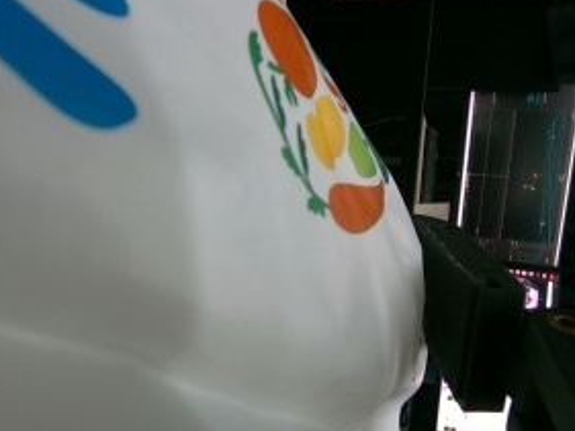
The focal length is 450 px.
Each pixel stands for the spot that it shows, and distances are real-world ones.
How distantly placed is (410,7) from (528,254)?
1013mm

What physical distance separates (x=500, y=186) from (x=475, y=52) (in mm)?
428

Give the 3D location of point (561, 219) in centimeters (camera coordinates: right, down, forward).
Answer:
(84.7, 1.3, 136.5)

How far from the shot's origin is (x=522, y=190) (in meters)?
1.397

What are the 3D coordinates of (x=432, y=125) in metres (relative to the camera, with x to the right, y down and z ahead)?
(0.498, -0.308, 1.525)

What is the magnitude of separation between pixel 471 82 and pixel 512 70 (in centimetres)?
11.5

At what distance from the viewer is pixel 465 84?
1336 millimetres

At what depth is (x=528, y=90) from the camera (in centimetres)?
127.4

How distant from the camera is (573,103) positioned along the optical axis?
1260 mm

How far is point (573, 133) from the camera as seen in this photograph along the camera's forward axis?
1.284 meters

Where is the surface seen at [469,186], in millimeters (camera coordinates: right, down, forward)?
(602, -95, 1468)

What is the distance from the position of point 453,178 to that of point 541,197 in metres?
0.284

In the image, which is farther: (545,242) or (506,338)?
(545,242)

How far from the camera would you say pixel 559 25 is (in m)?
1.422

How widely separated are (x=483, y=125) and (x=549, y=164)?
22.4 centimetres

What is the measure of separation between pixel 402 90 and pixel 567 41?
1.763 feet

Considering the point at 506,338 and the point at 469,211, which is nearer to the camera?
the point at 506,338

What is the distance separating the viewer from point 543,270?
1434mm

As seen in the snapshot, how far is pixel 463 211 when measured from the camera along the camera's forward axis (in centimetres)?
149.3

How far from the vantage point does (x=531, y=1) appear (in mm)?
1350
